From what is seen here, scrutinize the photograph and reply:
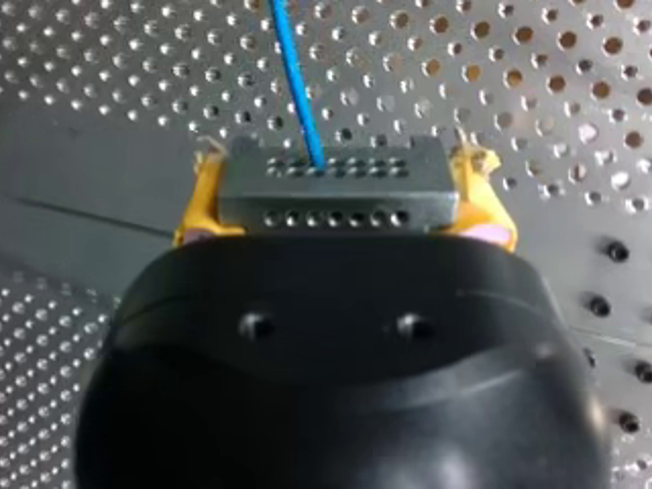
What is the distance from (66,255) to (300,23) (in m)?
0.22

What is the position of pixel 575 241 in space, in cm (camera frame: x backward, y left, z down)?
(-31.4, -12.7, -0.2)

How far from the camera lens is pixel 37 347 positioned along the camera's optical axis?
441mm

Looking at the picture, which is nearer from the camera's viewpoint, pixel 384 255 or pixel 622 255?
pixel 384 255

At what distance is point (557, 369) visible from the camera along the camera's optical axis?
8.0 centimetres

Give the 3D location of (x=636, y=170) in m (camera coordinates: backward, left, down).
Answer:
(-0.297, -0.149, -0.036)

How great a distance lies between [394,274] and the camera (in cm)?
8.8

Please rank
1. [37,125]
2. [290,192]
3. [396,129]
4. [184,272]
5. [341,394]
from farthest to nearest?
[37,125] > [396,129] > [290,192] > [184,272] > [341,394]

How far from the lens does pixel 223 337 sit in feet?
0.25

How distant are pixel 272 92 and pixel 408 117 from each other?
0.253 feet

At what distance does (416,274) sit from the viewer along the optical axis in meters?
0.09

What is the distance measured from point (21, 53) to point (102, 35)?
0.06m

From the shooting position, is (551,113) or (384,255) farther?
(551,113)

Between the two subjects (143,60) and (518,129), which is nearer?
(518,129)

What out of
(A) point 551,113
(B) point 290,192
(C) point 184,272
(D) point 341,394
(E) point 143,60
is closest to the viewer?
(D) point 341,394

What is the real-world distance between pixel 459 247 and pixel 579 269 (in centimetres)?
24.9

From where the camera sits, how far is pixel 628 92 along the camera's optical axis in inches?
11.39

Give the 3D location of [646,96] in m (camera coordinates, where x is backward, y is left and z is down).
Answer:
(-0.288, -0.149, -0.068)

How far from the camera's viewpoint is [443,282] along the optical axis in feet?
0.28

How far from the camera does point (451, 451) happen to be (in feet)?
0.22

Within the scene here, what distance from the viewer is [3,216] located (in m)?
0.42

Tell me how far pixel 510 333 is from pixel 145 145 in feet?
1.08
